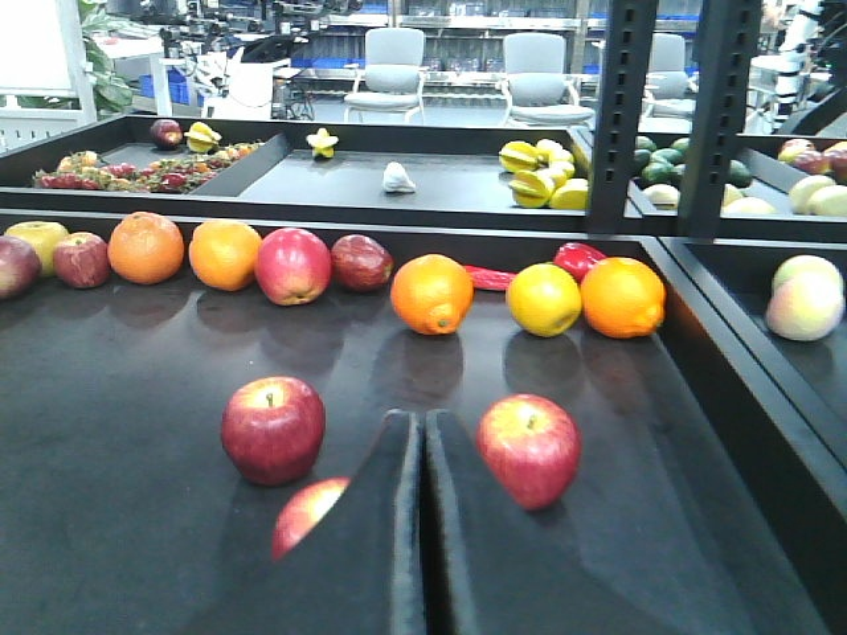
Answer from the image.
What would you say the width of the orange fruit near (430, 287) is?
around 9.4 cm
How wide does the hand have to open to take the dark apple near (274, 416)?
around 7.7 cm
